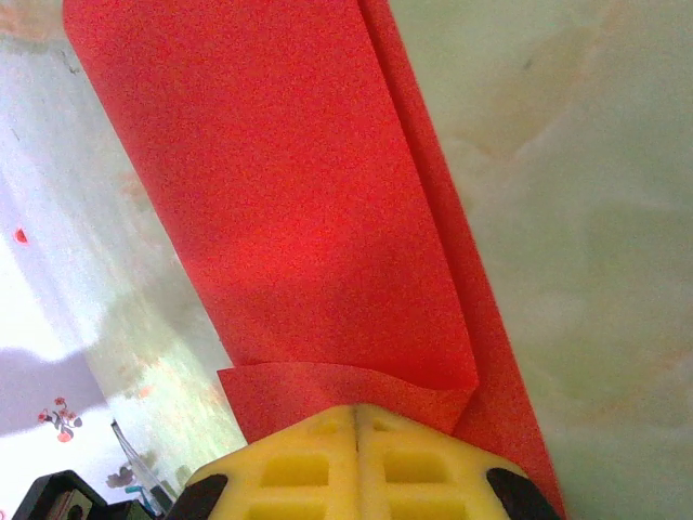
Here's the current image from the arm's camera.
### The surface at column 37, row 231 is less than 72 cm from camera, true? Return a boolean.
True

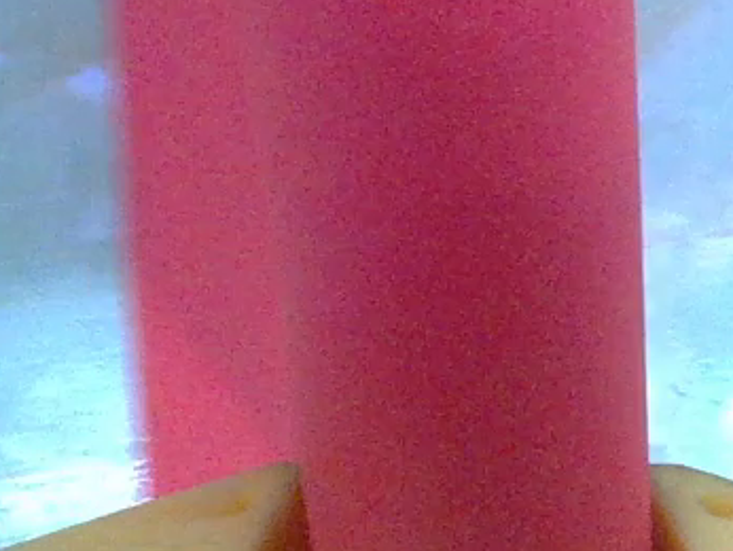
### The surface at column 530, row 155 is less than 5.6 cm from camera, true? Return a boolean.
False

